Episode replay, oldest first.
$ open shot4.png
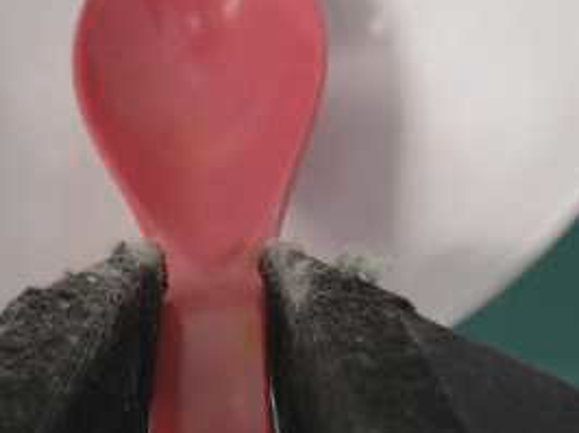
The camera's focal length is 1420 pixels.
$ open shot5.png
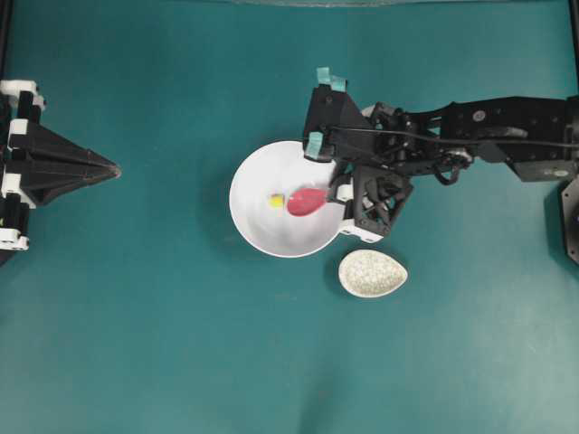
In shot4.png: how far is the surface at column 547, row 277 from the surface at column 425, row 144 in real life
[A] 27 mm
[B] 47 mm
B
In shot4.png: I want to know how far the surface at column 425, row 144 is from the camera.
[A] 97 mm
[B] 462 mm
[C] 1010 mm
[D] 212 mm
D
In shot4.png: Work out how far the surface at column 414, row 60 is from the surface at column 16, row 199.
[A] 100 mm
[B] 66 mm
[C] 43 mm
B
